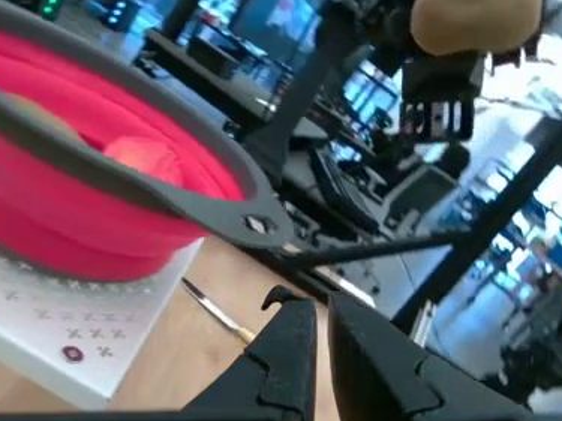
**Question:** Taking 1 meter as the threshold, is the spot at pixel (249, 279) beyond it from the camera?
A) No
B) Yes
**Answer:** A) No

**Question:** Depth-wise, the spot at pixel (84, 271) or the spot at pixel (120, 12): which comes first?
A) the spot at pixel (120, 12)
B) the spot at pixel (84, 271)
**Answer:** B) the spot at pixel (84, 271)

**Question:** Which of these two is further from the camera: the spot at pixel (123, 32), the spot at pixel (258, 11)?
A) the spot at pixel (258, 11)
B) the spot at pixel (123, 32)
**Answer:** B) the spot at pixel (123, 32)

